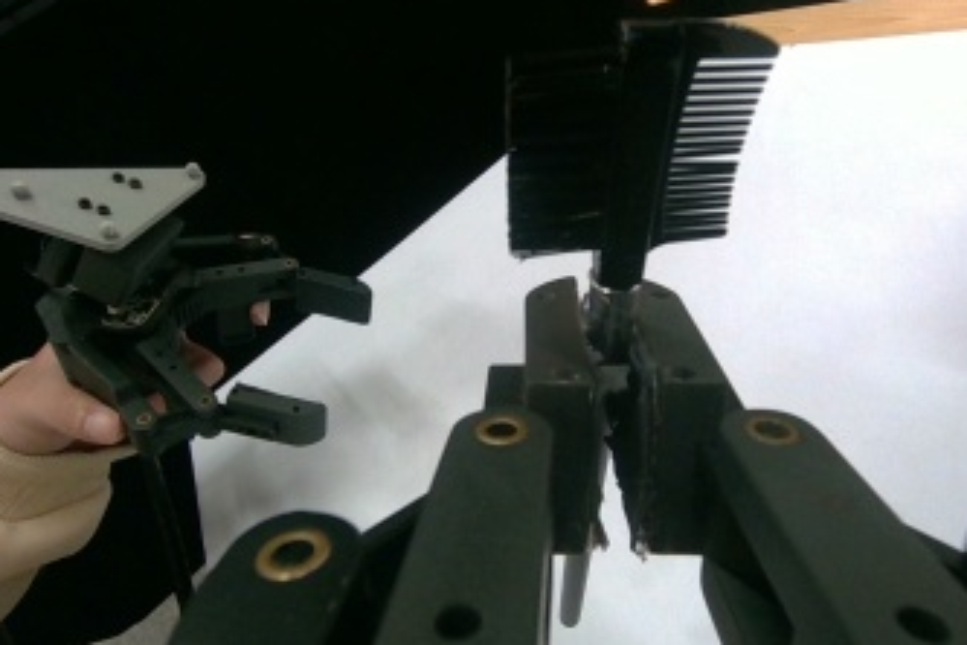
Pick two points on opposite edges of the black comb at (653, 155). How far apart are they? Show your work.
True size ≈ 3.1 cm
Edges: (509, 155), (736, 155)
Size in the image = 736 − 509 = 227 px
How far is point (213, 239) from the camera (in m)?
0.327
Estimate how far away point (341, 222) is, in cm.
118.2
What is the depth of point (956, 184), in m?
0.267
